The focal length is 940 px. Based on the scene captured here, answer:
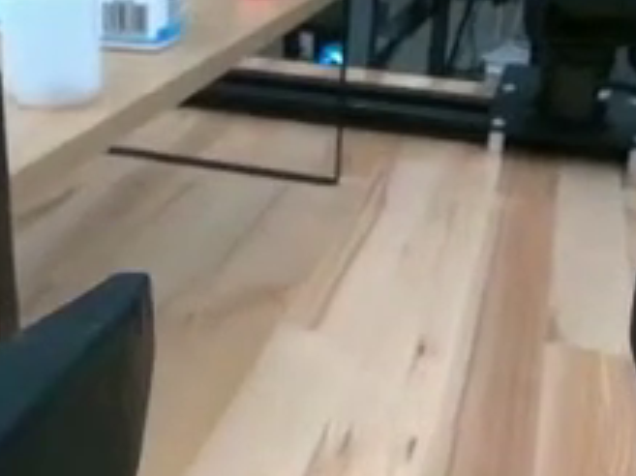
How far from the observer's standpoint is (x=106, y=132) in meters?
0.315

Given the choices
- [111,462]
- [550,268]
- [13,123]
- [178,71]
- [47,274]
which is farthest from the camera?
[550,268]

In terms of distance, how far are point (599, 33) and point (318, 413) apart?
428 millimetres

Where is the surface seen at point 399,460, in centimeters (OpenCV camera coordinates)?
(3.3, 8.9, 39.0)

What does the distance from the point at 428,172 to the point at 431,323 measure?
22.4 centimetres

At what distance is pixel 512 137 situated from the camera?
29.03 inches

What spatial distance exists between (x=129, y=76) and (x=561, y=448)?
0.769 ft

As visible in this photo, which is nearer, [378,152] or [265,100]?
[378,152]

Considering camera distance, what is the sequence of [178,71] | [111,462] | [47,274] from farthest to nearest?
[47,274], [178,71], [111,462]

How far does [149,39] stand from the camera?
15.61 inches

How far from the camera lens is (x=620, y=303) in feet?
1.719

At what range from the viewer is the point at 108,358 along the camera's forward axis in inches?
3.49

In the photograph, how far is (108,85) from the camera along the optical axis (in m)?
0.344

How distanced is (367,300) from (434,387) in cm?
8.5

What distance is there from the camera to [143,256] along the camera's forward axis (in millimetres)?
546

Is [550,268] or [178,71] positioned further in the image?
[550,268]

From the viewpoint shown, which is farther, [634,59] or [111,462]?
[634,59]

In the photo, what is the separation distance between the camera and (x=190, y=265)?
1.763 ft

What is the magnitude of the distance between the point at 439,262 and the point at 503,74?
0.302m

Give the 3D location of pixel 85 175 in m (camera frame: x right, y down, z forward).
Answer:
(-0.163, -0.044, 0.656)

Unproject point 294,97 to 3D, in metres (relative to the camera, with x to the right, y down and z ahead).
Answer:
(-0.020, -0.121, 0.802)

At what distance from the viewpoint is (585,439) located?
409 millimetres

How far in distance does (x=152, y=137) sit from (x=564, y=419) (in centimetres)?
42.3
